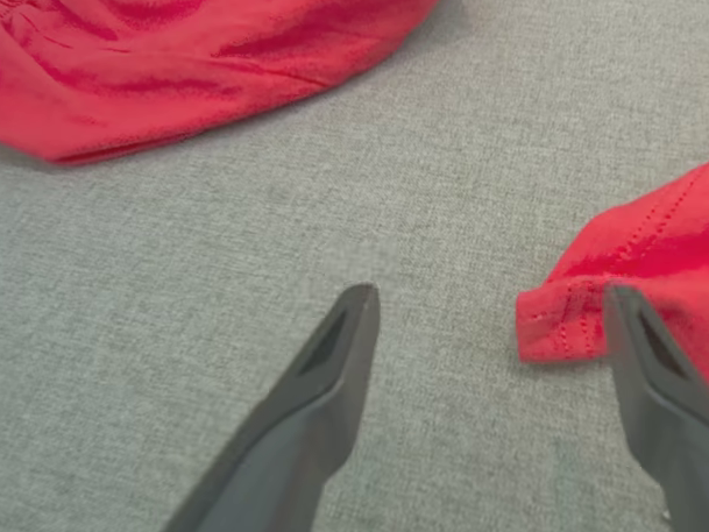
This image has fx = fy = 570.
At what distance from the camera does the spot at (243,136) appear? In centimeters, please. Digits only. 21.6
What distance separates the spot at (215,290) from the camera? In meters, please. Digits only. 0.176
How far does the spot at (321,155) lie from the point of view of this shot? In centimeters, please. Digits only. 20.2
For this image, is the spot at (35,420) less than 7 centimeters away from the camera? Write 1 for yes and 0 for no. 0
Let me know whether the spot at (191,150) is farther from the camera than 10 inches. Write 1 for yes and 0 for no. 0
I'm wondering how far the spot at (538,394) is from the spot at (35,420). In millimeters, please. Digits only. 132
